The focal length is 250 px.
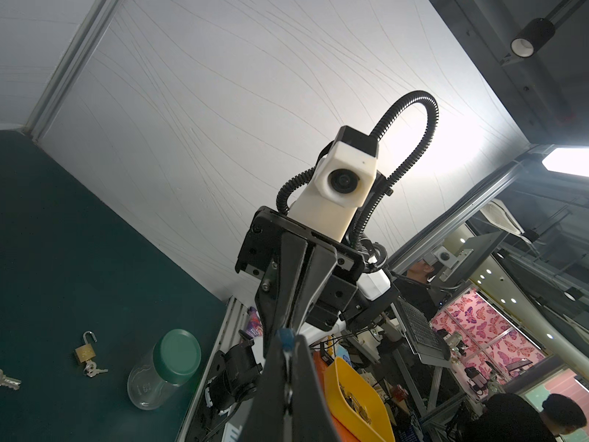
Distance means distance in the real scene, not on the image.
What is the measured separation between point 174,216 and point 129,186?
154 mm

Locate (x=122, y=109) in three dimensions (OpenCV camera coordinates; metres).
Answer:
(-0.480, -0.290, 0.658)

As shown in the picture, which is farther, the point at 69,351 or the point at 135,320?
the point at 135,320

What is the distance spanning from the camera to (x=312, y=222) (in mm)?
211

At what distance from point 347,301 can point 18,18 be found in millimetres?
783

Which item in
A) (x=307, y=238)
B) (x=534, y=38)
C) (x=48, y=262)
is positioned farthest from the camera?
(x=534, y=38)

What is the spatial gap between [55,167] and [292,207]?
76.4 centimetres

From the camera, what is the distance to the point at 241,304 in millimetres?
843

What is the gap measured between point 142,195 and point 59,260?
0.29 meters

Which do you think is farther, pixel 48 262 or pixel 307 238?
pixel 48 262

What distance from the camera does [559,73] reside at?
205.5 cm

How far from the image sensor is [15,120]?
1.982 ft

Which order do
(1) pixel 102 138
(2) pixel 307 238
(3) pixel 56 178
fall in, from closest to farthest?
(2) pixel 307 238 → (3) pixel 56 178 → (1) pixel 102 138

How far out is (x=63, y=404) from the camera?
0.36m

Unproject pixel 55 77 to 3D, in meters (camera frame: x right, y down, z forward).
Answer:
(-0.628, -0.352, 0.606)

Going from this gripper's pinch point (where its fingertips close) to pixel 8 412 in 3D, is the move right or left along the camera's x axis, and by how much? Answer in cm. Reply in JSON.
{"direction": "left", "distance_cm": 37.2}

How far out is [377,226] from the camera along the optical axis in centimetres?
76.9

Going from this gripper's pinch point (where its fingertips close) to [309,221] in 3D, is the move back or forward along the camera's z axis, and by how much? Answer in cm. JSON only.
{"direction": "forward", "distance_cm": 11.6}

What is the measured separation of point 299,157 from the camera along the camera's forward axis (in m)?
0.70

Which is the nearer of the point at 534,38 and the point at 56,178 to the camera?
the point at 56,178

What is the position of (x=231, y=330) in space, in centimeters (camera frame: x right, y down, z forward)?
(-18.6, 29.6, 72.6)

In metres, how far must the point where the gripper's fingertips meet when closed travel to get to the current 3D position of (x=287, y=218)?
0.13

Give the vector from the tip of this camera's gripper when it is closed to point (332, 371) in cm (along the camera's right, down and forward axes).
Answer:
(11.9, 38.3, 68.6)

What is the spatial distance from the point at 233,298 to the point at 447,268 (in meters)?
0.68

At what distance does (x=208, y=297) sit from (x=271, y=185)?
1.194 ft

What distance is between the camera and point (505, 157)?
71.2 centimetres

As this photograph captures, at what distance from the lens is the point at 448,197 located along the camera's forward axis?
74.4 cm
